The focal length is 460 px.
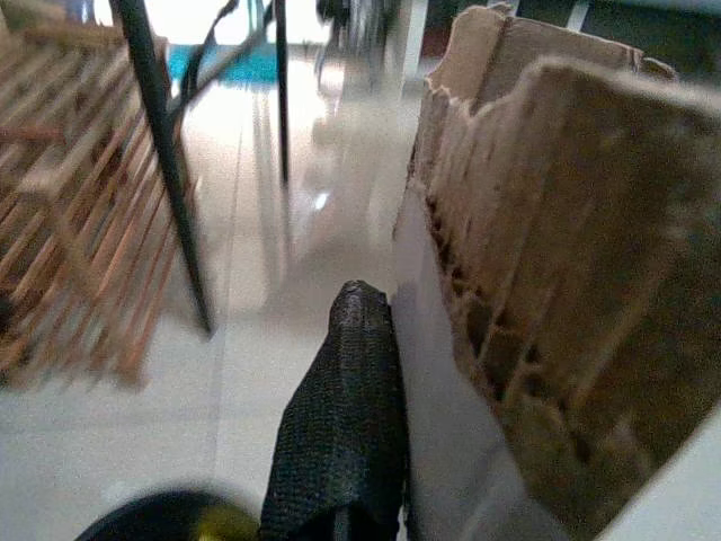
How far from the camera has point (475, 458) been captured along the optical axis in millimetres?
59

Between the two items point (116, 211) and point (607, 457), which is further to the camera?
point (116, 211)

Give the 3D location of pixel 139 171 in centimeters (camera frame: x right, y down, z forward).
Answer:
(-39.9, -17.4, 81.1)

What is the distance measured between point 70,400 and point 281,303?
394 mm

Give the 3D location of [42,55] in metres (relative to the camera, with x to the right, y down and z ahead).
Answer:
(-0.530, -0.355, 0.748)

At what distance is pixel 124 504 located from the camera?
1.438ft

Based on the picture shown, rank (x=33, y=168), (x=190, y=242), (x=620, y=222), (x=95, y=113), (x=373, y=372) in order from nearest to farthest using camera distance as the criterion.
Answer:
(x=620, y=222) → (x=373, y=372) → (x=33, y=168) → (x=95, y=113) → (x=190, y=242)

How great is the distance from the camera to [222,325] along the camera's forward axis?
874 mm

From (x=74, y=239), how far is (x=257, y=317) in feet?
1.266

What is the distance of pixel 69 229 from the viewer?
0.553 metres

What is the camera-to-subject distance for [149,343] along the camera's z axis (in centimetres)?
83.2

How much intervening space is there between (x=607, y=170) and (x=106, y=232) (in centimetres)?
80.9

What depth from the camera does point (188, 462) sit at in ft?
2.309

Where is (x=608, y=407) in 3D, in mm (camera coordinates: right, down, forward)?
(25, 14, 46)

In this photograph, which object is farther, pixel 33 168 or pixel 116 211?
pixel 116 211

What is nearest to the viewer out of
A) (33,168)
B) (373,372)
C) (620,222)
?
(620,222)

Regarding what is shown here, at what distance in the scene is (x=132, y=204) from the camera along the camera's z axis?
79.1 cm

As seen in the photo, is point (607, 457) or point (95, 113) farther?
point (95, 113)

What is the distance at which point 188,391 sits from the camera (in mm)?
780

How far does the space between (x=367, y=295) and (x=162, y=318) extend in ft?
2.904

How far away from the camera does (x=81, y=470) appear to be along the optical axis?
26.68 inches

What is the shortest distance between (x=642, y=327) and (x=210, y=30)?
2.227 feet

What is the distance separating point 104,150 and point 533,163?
2.542 feet
